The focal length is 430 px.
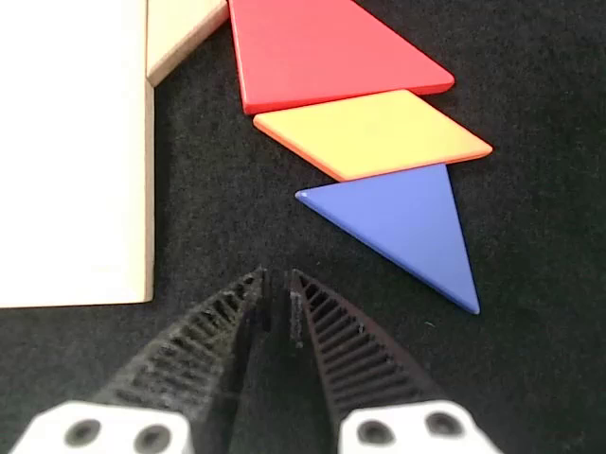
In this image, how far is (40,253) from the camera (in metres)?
0.132

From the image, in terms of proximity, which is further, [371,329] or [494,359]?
[494,359]

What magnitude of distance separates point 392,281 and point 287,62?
3.10 inches

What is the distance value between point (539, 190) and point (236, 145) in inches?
3.98

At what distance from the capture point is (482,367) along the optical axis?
0.138 meters

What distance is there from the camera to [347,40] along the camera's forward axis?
0.142 m

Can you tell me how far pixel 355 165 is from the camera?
0.445 feet

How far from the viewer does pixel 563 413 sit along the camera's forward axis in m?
0.137

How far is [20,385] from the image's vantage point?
131mm

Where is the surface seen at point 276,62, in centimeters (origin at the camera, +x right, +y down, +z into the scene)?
(-0.7, -5.1, 14.0)

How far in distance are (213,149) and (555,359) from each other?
130mm

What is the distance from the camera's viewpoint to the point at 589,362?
0.139 meters

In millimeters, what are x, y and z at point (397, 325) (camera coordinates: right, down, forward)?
(32, 34, 138)

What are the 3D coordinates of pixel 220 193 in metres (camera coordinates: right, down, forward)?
(-0.025, -0.009, 0.140)

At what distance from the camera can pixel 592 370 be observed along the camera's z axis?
0.139 meters

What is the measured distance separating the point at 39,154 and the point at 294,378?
10.6 cm

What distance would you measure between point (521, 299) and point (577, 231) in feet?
0.097

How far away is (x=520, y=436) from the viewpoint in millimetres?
136

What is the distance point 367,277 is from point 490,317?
4.1cm

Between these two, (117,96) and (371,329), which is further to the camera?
(117,96)
